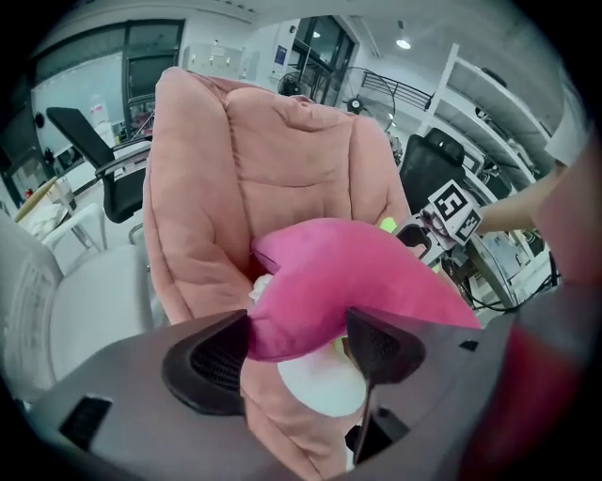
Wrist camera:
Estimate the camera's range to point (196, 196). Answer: about 14.3 centimetres
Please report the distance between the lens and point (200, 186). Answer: about 14.9 centimetres
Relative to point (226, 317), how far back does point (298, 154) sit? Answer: about 22.1 centimetres
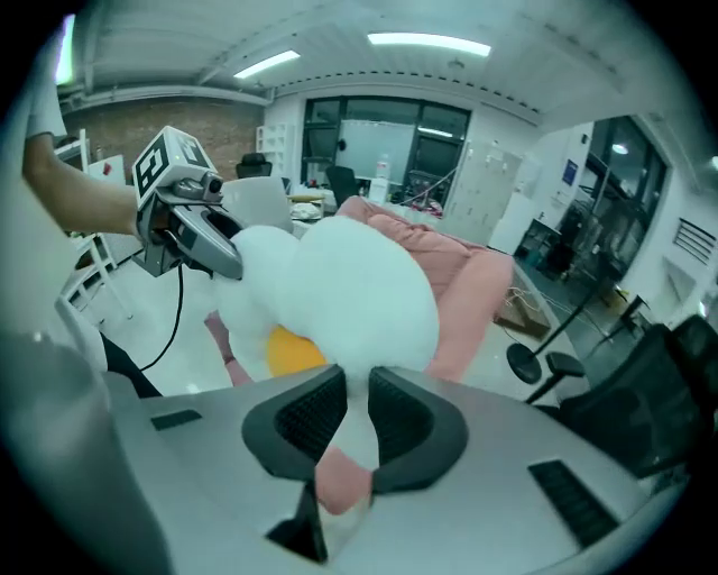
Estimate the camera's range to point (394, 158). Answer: about 297.9 centimetres
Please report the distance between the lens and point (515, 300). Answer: about 151.1 centimetres
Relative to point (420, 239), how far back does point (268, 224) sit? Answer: about 51.1 centimetres
